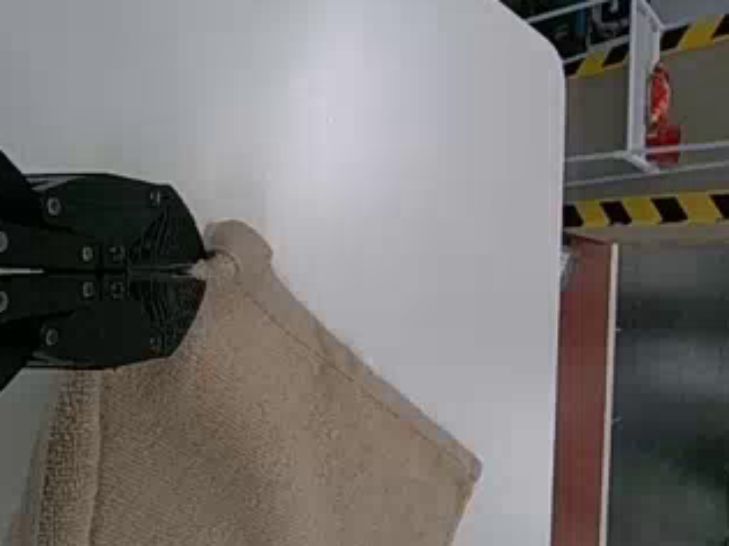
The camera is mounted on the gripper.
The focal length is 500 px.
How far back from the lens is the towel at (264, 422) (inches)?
9.8 inches
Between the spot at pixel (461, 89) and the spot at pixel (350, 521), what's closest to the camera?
the spot at pixel (350, 521)
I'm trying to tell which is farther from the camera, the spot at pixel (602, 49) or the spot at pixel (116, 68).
the spot at pixel (602, 49)
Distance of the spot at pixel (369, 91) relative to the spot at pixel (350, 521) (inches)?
10.2 inches
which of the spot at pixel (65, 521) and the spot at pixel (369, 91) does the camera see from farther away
the spot at pixel (369, 91)
